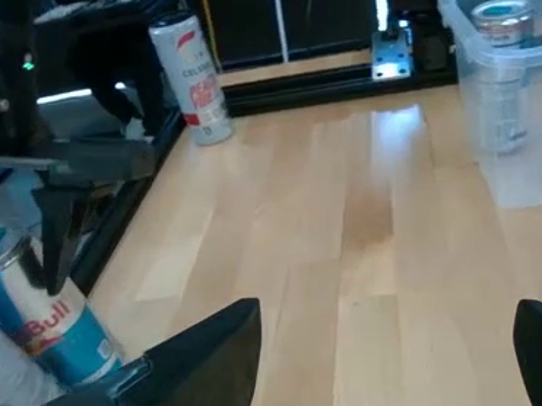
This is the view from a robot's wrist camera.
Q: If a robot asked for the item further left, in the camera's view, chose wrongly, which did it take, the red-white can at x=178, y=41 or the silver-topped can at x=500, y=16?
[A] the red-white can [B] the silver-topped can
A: B
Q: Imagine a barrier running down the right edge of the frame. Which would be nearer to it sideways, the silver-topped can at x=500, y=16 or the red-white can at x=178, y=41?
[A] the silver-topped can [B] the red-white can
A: A
